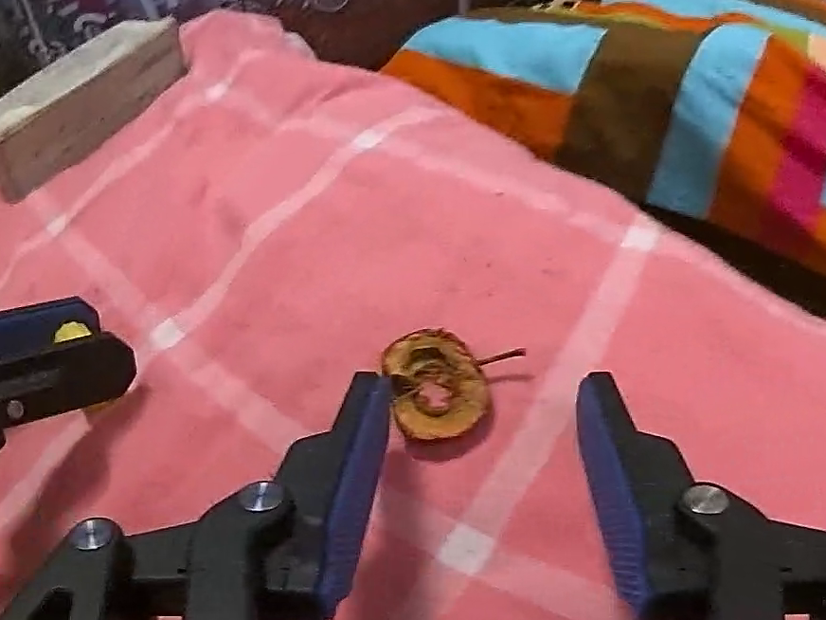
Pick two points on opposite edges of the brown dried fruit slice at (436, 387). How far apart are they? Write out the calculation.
Actual size ≈ 2.7 cm
Edge pixels: (382, 373), (493, 403)
Apparent size = √((493 − 382)² + (403 − 373)²) = 115 px
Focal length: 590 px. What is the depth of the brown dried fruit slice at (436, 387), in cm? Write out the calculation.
Depth = focal length × actual size ÷ apparent size = 590 × 2.7 ÷ 115 = 13.9 cm
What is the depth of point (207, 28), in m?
0.298
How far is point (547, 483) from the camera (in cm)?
11.4
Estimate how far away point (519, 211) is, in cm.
17.4
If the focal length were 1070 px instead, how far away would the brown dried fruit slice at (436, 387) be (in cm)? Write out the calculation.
Depth = focal length × actual size ÷ apparent size = 1070 × 2.7 ÷ 115 = 25.1 cm
